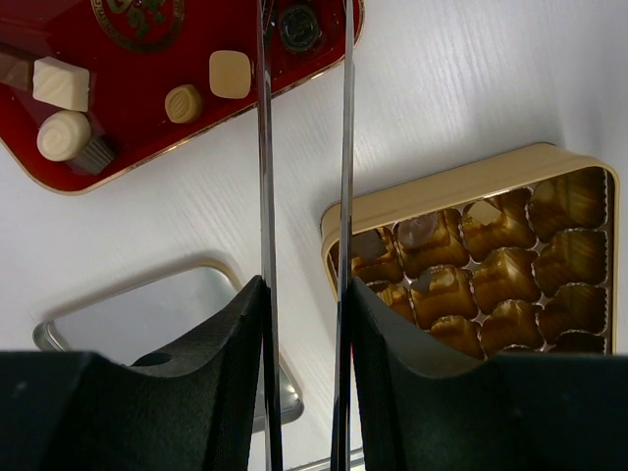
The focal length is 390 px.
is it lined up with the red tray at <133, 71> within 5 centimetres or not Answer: no
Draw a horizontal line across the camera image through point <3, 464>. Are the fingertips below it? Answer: no
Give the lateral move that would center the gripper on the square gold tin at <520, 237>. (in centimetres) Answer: right by 13.8 centimetres
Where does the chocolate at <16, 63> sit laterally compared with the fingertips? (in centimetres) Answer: left by 17.3 centimetres
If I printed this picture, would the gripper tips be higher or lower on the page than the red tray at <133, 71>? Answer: lower
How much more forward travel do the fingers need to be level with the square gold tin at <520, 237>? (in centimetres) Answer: 7.7 centimetres
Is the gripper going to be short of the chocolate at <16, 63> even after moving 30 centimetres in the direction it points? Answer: no
